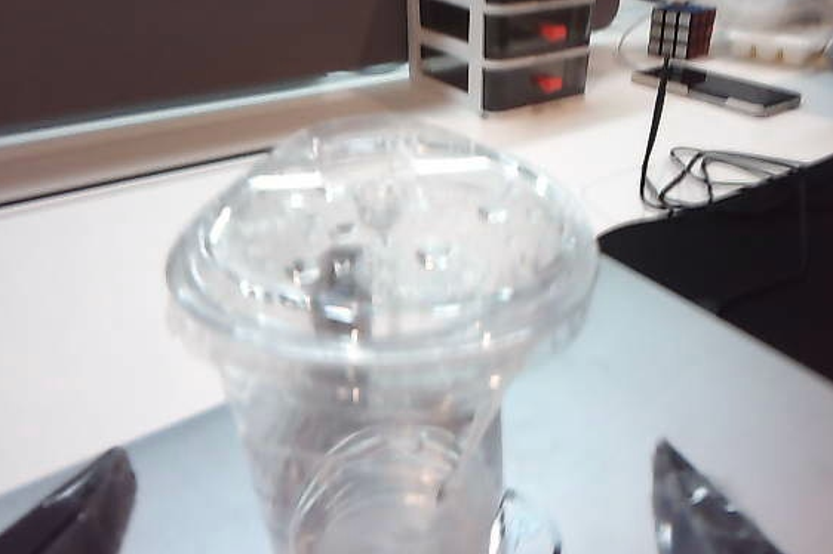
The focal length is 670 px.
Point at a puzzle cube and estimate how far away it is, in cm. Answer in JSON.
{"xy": [682, 25], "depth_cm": 84.0}
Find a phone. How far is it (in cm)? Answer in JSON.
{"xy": [758, 99], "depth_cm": 67.4}
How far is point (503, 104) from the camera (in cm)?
64.8
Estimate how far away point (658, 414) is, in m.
0.267
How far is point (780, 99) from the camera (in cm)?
67.5
